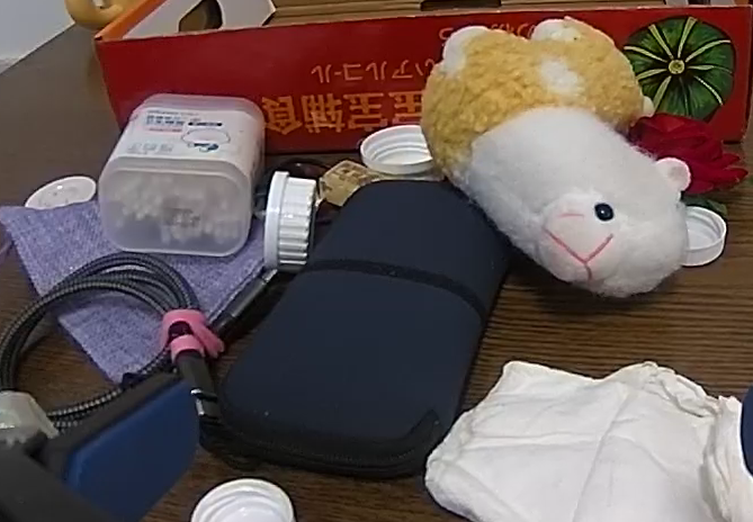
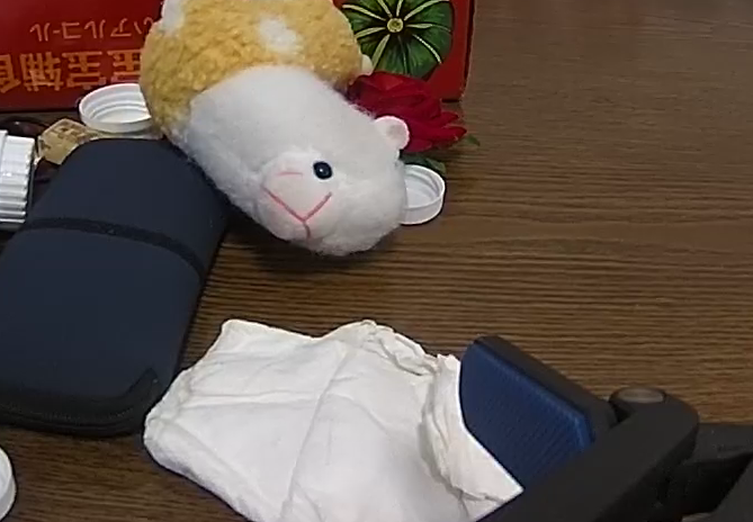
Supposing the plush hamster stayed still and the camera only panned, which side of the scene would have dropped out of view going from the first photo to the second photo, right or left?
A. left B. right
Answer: A. left
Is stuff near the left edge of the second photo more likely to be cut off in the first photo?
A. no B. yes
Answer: A. no
